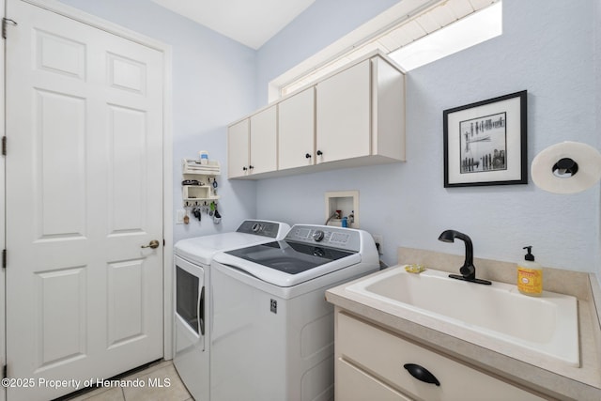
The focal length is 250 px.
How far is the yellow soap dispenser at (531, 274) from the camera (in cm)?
98.4
